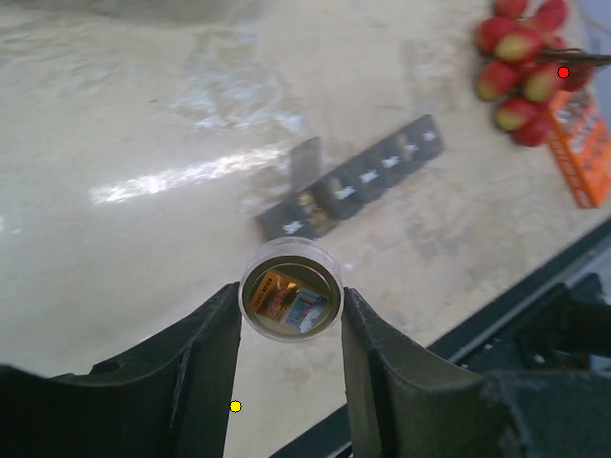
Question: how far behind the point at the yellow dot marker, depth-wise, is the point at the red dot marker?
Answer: Around 120 mm, I think.

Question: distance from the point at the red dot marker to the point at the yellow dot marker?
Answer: Around 454 mm.

